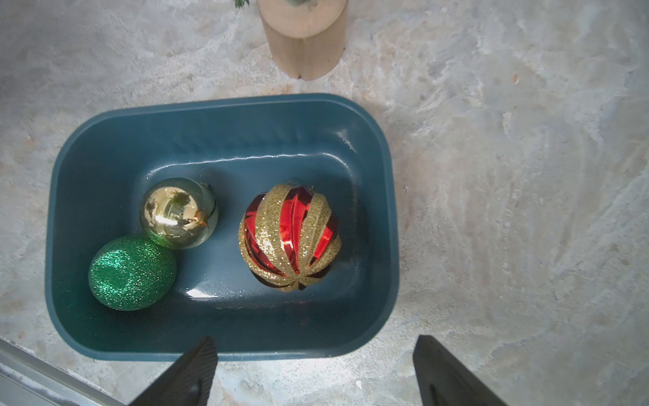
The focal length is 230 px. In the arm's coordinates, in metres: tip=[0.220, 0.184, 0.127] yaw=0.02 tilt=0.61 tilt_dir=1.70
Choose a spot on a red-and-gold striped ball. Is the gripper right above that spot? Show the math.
Red-and-gold striped ball: pixel (289, 239)
Spot straight below the gripper: (324, 292)
Gap right in the image ≈ -0.020 m
Gap up in the image ≈ 0.042 m
Image right, in the arm's axes = (cos(yaw), sin(yaw)) = (cos(0.02), sin(0.02)) = (1.000, 0.020)
Image up, in the arm's axes = (-sin(yaw), cos(yaw)) = (-0.020, 1.000)
Move = gap right × image right + gap up × image up = -0.020 × (1.000, 0.020) + 0.042 × (-0.020, 1.000) = (-0.021, 0.042) m
New position = tip + move = (0.220, 0.184) + (-0.021, 0.042) = (0.199, 0.226) m
Length of the move = √((-0.021)² + 0.042²) = 0.047 m
Lined up (within 0.02 m)? 0.047 ≥ 0.02, so no
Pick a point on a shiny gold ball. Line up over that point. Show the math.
Shiny gold ball: pixel (179, 210)
Spot straight below the gripper: (324, 292)
Gap right in the image ≈ -0.117 m
Gap up in the image ≈ 0.064 m
Image right, in the arm's axes = (cos(yaw), sin(yaw)) = (cos(0.02), sin(0.02)) = (1.000, 0.020)
Image up, in the arm's axes = (-sin(yaw), cos(yaw)) = (-0.020, 1.000)
Move = gap right × image right + gap up × image up = -0.117 × (1.000, 0.020) + 0.064 × (-0.020, 1.000) = (-0.118, 0.062) m
New position = tip + move = (0.220, 0.184) + (-0.118, 0.062) = (0.102, 0.246) m
Length of the move = √((-0.118)² + 0.062²) = 0.133 m
Lined up to begin with (within 0.02 m)? 0.133 ≥ 0.02, so no
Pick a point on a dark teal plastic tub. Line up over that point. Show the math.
Dark teal plastic tub: pixel (242, 145)
Spot straight below the gripper: (324, 292)
Gap right in the image ≈ -0.078 m
Gap up in the image ≈ 0.126 m
Image right, in the arm's axes = (cos(yaw), sin(yaw)) = (cos(0.02), sin(0.02)) = (1.000, 0.020)
Image up, in the arm's axes = (-sin(yaw), cos(yaw)) = (-0.020, 1.000)
Move = gap right × image right + gap up × image up = -0.078 × (1.000, 0.020) + 0.126 × (-0.020, 1.000) = (-0.081, 0.124) m
New position = tip + move = (0.220, 0.184) + (-0.081, 0.124) = (0.139, 0.308) m
Length of the move = √((-0.081)² + 0.124²) = 0.148 m
Lined up to begin with (within 0.02 m)? 0.148 ≥ 0.02, so no
